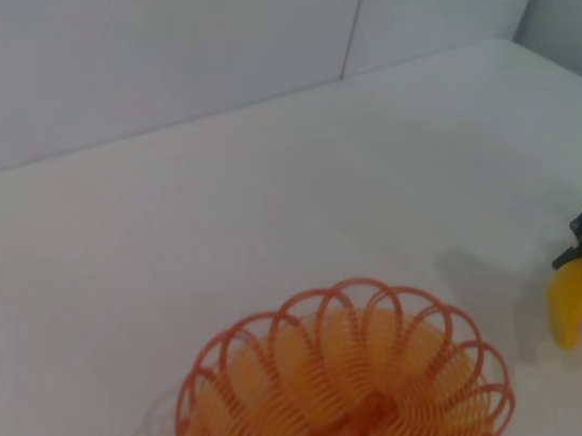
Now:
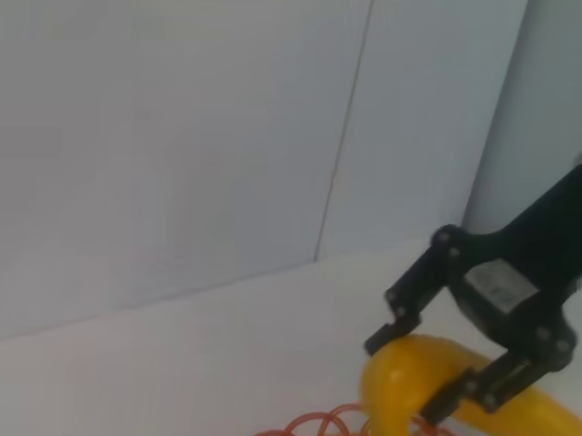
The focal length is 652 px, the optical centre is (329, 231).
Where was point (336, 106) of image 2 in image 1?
out of view
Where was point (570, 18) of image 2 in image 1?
out of view
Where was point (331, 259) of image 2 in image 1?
[359, 80]
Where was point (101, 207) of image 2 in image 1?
[77, 31]
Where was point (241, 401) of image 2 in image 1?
[243, 257]
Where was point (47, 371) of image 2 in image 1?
[33, 219]
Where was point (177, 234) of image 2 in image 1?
[174, 59]
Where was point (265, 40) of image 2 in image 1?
out of view
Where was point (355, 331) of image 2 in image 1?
[376, 173]
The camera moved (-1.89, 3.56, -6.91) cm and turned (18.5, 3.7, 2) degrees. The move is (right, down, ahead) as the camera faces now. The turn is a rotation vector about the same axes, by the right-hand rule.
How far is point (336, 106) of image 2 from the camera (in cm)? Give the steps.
In image 1: out of view, so can't triangulate
Estimated depth ≈ 68.5 cm
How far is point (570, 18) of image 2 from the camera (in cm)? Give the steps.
In image 1: out of view, so can't triangulate
Estimated depth ≈ 92.0 cm
